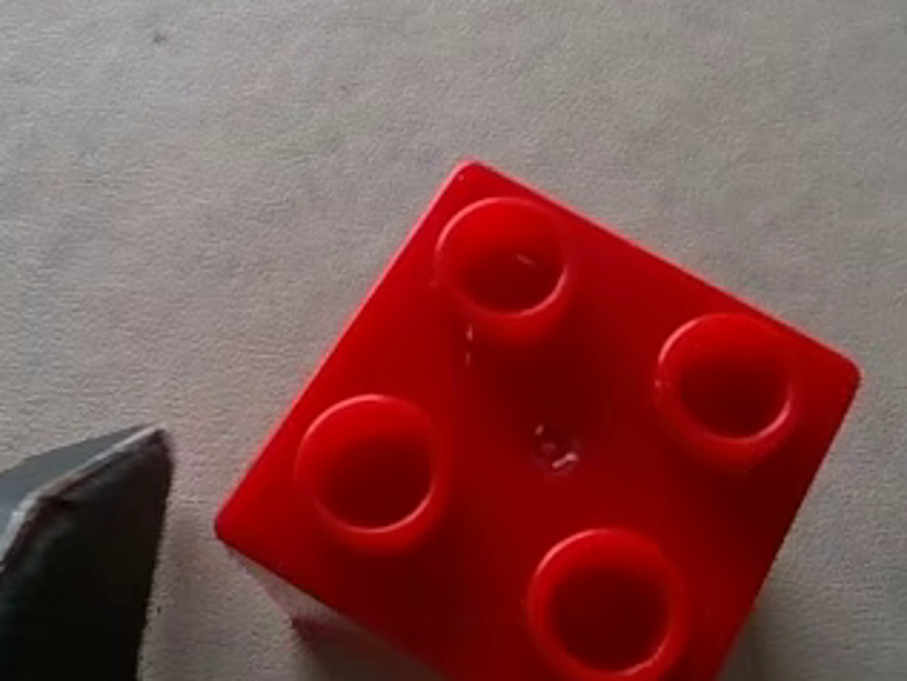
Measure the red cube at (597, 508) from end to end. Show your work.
True span ≈ 3.5 cm
Edge pixels: (324, 364), (757, 593)
Span in the image = √((757 − 324)² + (593 − 364)²) = 490 px
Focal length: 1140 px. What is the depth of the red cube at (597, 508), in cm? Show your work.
Depth = focal length × true span ÷ span in the image = 1140 × 3.5 ÷ 490 = 8.1 cm
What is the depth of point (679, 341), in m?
0.083
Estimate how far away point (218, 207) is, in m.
0.119
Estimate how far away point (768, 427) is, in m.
0.082
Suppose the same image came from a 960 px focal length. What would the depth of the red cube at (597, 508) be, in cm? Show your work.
Depth = focal length × true span ÷ span in the image = 960 × 3.5 ÷ 490 = 6.9 cm
